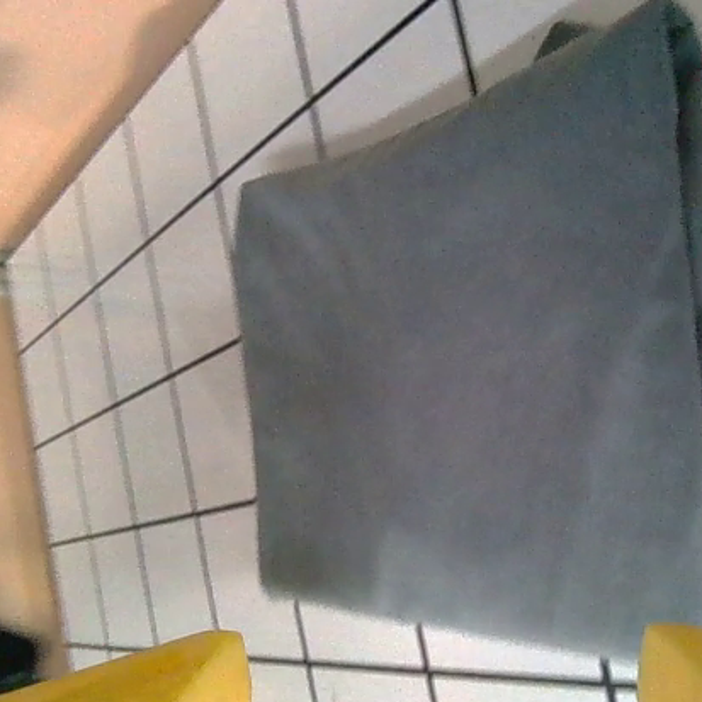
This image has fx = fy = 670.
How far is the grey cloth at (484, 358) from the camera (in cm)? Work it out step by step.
Real size ≈ 20.0 cm
Endpoints: (460, 108), (512, 637)
Size in pixels = √((512 - 460)² + (637 - 108)²) = 532 px
Depth = focal length × real size / size in pixels = 670 × 20.0 / 532 = 25.2 cm
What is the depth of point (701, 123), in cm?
21.2
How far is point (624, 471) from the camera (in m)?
0.217
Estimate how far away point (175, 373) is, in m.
0.476
